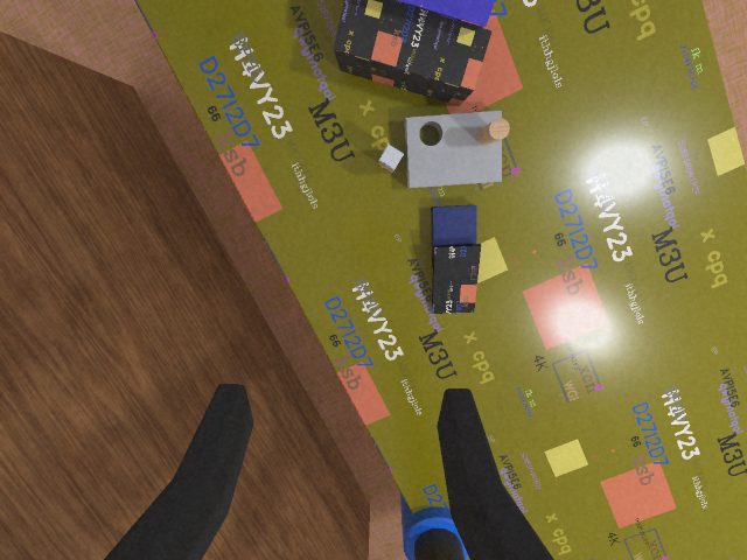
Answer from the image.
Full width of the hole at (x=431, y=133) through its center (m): 0.023
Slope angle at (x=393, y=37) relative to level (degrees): 0
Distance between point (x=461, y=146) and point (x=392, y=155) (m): 0.077
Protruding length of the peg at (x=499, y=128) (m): 0.046
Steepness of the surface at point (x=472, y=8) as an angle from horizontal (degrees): 20
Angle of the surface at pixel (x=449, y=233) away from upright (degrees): 90
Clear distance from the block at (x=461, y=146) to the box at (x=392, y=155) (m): 0.005
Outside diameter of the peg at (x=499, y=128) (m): 0.018
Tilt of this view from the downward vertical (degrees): 13
